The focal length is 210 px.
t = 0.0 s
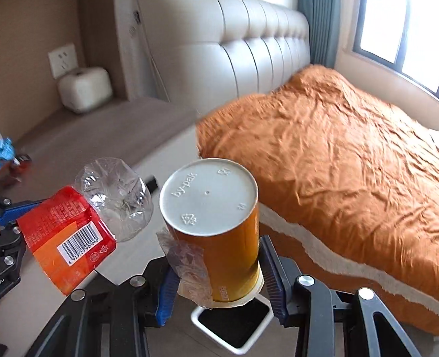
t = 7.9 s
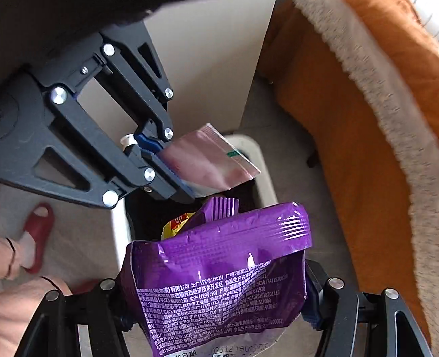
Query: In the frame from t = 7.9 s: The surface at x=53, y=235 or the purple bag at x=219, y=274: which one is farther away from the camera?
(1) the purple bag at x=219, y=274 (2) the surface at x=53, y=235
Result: (2)
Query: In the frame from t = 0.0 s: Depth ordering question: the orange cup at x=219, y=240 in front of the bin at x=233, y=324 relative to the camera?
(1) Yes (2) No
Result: (1)
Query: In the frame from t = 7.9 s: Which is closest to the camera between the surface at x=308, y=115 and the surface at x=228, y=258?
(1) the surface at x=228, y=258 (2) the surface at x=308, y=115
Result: (1)
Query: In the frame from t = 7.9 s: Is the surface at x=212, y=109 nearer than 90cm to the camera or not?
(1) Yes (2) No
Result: (1)
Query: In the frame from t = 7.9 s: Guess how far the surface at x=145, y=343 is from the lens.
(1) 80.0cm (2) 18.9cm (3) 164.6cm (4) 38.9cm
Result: (4)
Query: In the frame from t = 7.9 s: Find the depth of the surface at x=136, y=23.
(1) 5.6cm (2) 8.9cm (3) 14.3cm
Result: (2)
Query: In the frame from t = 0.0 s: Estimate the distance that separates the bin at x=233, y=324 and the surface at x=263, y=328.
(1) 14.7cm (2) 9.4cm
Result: (2)
